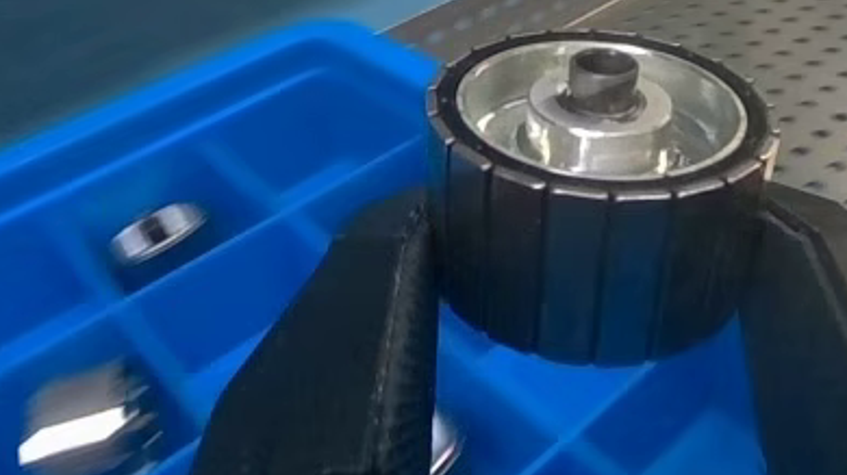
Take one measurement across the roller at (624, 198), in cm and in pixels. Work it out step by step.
Actual size ≈ 3.1 cm
Edges: (435, 198), (756, 198)
Size in pixels = 756 - 435 = 321 px
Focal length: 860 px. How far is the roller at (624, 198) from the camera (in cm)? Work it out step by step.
Distance = focal length × actual size / size in pixels = 860 × 3.1 / 321 = 8.3 cm
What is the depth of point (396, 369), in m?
0.067
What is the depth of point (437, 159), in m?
0.085
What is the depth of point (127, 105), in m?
0.270
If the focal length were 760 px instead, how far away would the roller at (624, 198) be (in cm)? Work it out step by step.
Distance = focal length × actual size / size in pixels = 760 × 3.1 / 321 = 7.3 cm
